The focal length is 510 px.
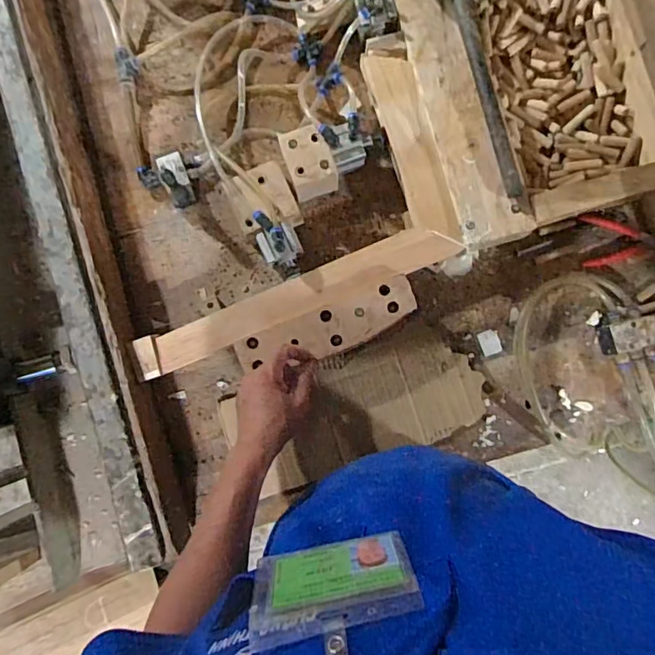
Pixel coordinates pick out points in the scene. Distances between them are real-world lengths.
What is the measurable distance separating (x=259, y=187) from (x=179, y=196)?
13.4cm

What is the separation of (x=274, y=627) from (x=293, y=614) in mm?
13

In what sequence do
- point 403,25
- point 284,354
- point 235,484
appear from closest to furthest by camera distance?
point 235,484, point 284,354, point 403,25

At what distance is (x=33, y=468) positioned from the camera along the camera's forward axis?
2.433ft

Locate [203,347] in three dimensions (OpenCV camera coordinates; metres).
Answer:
(-0.172, 0.027, 0.712)

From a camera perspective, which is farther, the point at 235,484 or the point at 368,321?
the point at 368,321

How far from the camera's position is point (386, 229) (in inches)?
29.96

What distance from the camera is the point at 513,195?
700mm

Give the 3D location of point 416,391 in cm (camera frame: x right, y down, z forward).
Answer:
(13.0, 9.3, 75.0)

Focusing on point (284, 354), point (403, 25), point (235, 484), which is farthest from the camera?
point (403, 25)

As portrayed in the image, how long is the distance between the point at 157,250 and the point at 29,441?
331 mm

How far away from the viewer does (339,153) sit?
70.5 centimetres

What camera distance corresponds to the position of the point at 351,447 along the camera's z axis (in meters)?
0.749

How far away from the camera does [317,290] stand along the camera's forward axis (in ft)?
2.323

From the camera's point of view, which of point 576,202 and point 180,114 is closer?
point 576,202

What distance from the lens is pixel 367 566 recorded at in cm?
33.8

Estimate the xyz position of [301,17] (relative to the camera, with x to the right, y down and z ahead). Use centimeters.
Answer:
(-3.9, -46.2, 76.6)

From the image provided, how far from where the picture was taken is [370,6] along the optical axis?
70.8 centimetres

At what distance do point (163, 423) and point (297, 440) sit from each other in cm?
19.6

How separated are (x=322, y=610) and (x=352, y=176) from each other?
1.995 ft

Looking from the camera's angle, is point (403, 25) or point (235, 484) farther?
point (403, 25)

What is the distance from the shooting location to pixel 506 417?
2.455 feet

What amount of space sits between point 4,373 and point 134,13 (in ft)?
1.875
